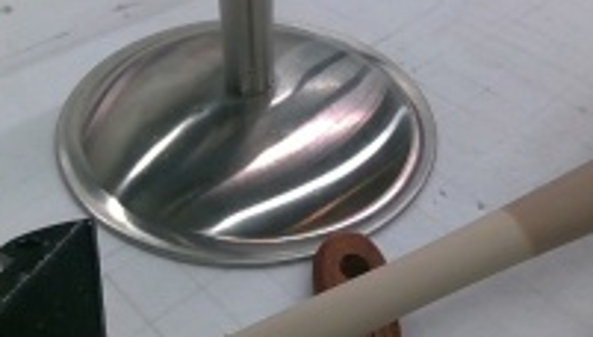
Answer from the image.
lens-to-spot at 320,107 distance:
10.3in
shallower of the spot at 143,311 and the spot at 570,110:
the spot at 143,311
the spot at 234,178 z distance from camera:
9.2in
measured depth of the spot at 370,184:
9.2in
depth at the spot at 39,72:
11.1in
